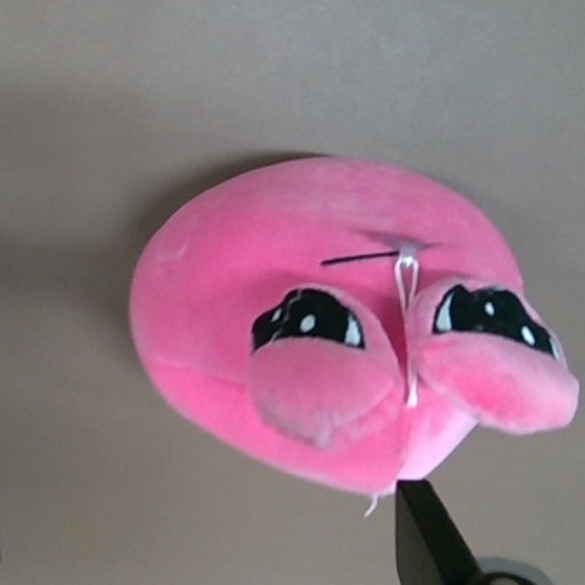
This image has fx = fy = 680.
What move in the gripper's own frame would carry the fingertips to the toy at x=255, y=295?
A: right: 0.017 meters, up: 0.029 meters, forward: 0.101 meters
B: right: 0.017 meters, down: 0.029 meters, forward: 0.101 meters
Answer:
A
